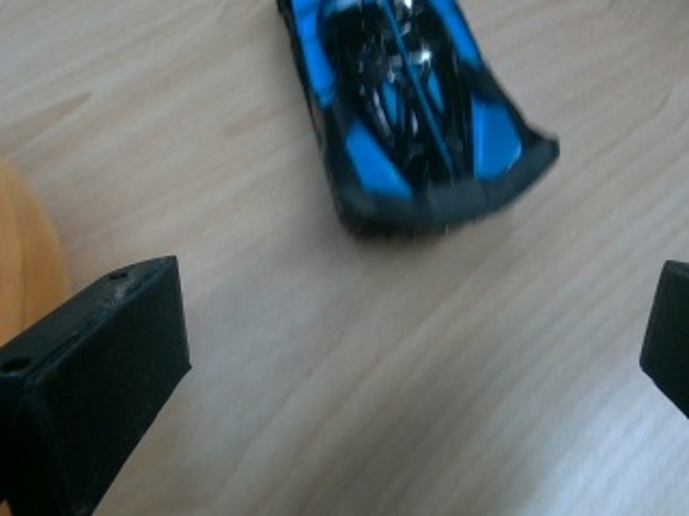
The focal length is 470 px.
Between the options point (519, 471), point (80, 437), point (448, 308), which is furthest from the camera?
point (448, 308)

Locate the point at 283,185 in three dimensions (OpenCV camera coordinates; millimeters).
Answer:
(-22, -27, 174)

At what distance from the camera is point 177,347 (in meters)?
0.09

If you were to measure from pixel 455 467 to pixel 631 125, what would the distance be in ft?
0.47

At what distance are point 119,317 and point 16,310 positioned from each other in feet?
0.16

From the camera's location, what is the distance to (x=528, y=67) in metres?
0.19

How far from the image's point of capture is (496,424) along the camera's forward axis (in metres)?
0.14

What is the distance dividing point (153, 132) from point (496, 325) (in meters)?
0.15

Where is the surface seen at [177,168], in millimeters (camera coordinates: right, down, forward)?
(-63, -34, 180)

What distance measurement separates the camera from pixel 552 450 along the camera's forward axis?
0.436 ft

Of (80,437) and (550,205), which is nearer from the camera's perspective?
(80,437)

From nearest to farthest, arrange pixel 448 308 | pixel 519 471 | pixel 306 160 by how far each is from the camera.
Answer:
pixel 519 471 → pixel 448 308 → pixel 306 160

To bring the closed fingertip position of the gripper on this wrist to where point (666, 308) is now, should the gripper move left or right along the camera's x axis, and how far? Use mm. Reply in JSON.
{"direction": "right", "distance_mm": 42}

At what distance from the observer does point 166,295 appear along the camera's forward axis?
84 millimetres

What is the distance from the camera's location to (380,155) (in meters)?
0.14

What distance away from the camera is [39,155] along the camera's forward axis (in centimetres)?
18.7

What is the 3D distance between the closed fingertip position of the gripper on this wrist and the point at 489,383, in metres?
0.05

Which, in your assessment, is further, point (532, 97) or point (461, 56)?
point (532, 97)

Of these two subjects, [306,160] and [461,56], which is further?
[306,160]

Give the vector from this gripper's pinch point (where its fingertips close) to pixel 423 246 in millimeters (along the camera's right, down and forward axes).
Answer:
(11, -12, 48)

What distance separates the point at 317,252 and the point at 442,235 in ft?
0.14

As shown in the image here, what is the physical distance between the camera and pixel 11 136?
19.2 cm

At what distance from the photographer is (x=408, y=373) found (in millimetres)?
145

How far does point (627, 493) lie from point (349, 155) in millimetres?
126

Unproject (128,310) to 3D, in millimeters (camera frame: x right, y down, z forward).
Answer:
(-33, 8, 74)

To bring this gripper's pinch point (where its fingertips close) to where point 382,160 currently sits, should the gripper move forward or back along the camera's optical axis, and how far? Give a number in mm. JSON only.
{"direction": "forward", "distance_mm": 29}

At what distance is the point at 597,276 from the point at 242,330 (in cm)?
11.9
